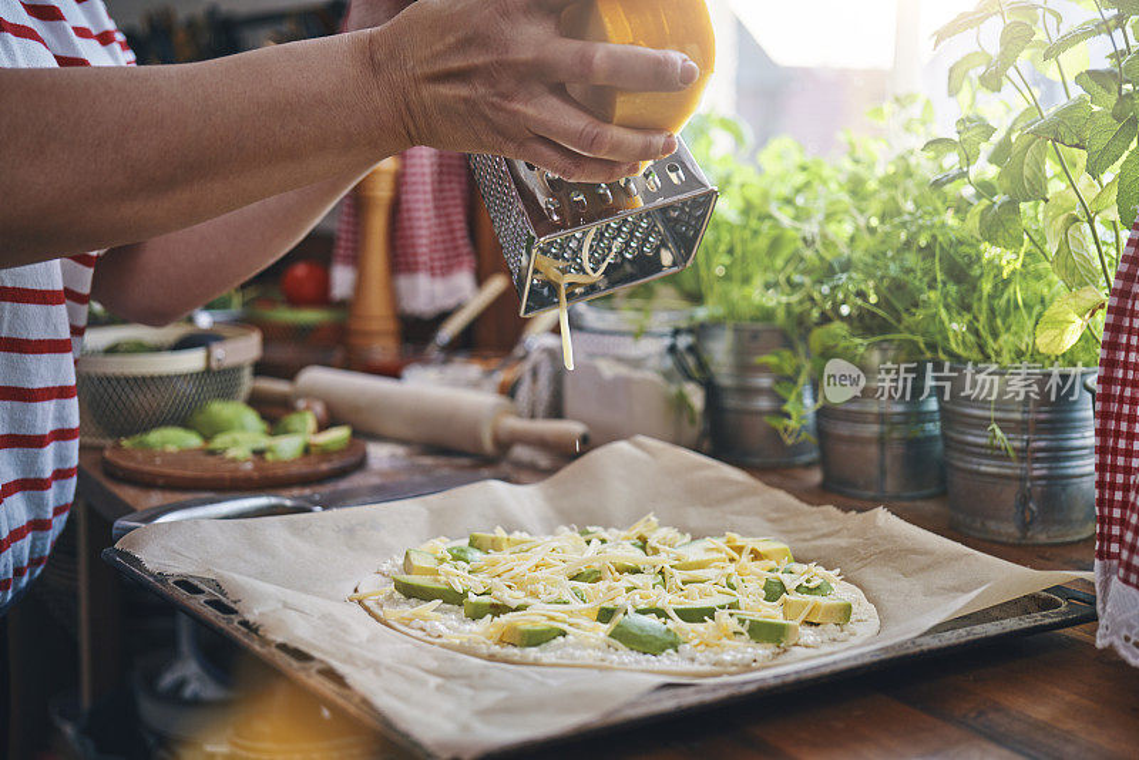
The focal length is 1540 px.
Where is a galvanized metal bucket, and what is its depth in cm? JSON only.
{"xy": [1032, 461], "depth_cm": 108.5}
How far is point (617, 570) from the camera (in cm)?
104.1
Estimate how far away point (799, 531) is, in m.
1.117
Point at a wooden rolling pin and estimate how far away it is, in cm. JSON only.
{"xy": [432, 413], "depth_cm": 141.5}
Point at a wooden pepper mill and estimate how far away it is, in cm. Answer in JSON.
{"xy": [376, 273], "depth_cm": 185.3}
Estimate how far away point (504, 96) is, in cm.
83.6
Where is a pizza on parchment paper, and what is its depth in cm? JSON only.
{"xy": [620, 601], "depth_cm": 98.5}
